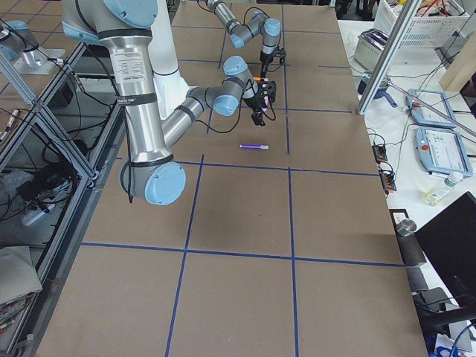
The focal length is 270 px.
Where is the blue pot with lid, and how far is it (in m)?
(381, 92), 1.605 m
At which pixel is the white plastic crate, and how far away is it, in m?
(436, 24), 1.856 m
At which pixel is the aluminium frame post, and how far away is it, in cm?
(412, 11), 101.0 cm
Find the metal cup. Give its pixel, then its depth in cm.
(405, 227), 109.4 cm
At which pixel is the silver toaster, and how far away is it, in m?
(370, 44), 1.739 m
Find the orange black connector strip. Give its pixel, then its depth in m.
(387, 178), 1.288 m
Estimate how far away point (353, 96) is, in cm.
152.2
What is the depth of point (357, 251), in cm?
102.3
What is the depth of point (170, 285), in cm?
95.3
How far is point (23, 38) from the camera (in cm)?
156.3
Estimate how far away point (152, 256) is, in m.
1.01
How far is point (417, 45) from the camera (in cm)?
197.6
